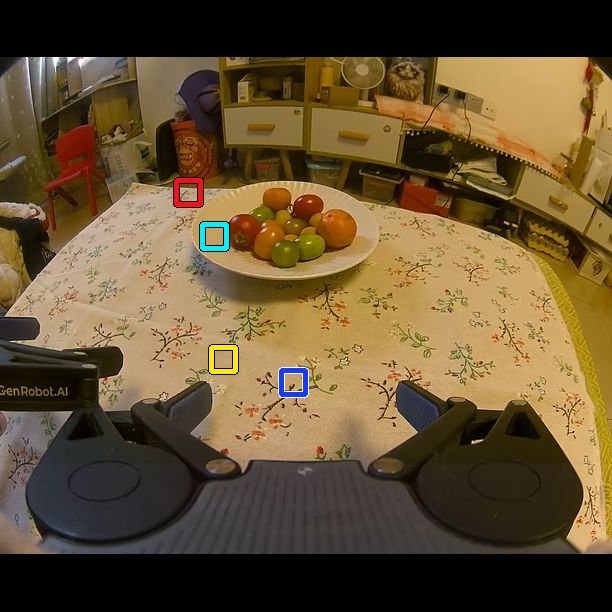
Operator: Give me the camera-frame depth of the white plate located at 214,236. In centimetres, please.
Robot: 30.1
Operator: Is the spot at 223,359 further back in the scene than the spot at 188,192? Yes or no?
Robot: no
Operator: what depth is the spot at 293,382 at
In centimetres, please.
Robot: 21.8
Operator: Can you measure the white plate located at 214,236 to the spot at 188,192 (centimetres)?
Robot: 23.9
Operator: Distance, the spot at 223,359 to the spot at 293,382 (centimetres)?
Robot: 6.4
